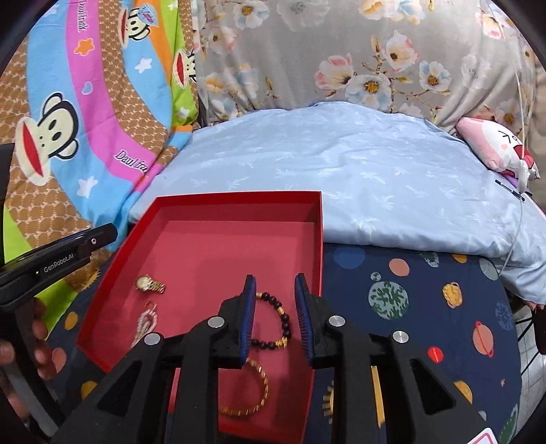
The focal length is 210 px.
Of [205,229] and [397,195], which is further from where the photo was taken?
[397,195]

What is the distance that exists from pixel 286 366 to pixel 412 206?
29.0 centimetres

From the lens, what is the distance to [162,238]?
0.29 metres

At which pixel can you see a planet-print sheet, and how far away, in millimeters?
(427, 307), 185 millimeters

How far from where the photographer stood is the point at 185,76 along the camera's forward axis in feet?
2.15

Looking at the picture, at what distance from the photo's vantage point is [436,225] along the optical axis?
0.24m

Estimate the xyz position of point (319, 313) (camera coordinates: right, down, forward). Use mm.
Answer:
(20, 36, 84)

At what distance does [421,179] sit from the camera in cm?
36.0

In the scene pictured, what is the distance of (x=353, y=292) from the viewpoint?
0.724 ft

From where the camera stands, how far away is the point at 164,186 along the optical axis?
403mm

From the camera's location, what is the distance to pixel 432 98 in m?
0.61

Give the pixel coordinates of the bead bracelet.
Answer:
(276,321)

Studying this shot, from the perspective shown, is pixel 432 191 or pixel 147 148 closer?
pixel 432 191

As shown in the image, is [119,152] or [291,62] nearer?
[119,152]

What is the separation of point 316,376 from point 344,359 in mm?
130

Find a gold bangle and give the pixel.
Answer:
(253,393)

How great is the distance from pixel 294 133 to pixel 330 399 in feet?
2.27

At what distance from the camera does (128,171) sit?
15.84 inches

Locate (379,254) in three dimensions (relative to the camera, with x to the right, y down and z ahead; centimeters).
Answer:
(14.2, 3.3, 25.8)

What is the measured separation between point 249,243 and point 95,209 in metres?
0.33
